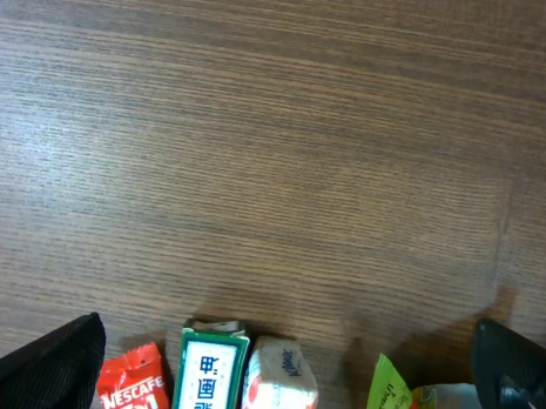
How much does the wrist need to advance for the fingertips to be even with the green-edged box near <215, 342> (centimeters)?
Answer:
Around 6 centimetres.
Is the green packet near <385, 390> right of the gripper or left of it?
Answer:
Right.
Move the end effector until it points at the glossy red sachet — how far in each direction, sideways and vertical (centimeters)?
Answer:
Left by 8 centimetres, down by 10 centimetres.
By how much should the gripper move forward to bring its tips level with the green packet near <385, 390> (centimeters)?
Answer:
Around 6 centimetres.
Give the up/down error between the gripper's forward axis and the green packet near <385, 390>, measured in the wrist camera view. I need it in centimeters.
Answer:
Down by 9 centimetres.
For the next grasp on the green-edged box, shift left or shift right?
Answer:
Left.
Would the glossy red sachet remain out ahead of the end effector after it moves 3.4 centimetres forward? Yes or no?
Answer:
Yes.
